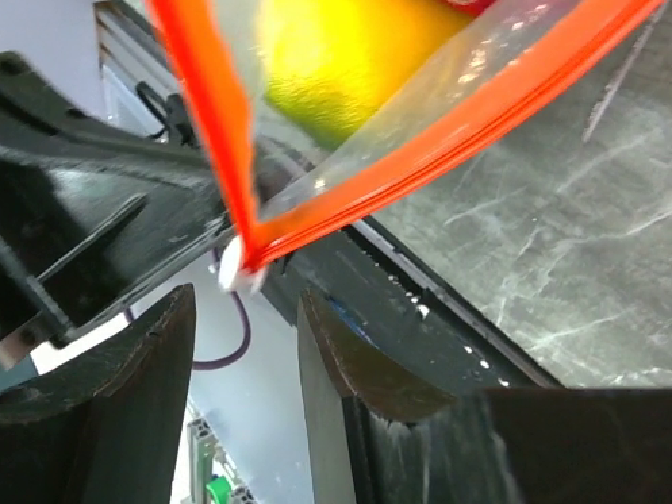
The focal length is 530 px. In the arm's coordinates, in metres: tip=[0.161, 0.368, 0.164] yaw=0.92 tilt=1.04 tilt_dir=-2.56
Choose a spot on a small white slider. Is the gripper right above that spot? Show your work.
Small white slider: at (231, 261)
Going straight down, the gripper lands at: (563, 171)
Error right in the image ≈ -0.002 m
Error up in the image ≈ 0.012 m (measured in the arm's xy plane; from this camera angle, the point appears below the landing spot)
Image right, in the arm's axes = (cos(yaw), sin(yaw)) = (cos(0.92), sin(0.92)) = (0.606, 0.796)
Image up, in the arm's axes = (-sin(yaw), cos(yaw)) = (-0.796, 0.606)
Move = error right × image right + error up × image up = -0.002 × (0.606, 0.796) + 0.012 × (-0.796, 0.606) = (-0.011, 0.006) m
Goal = tip + move = (0.161, 0.368) + (-0.011, 0.006) = (0.150, 0.374) m
Distance to move = √((-0.011)² + 0.006²) = 0.013 m
Lined up (within 0.02 m)? 0.013 < 0.02, so yes
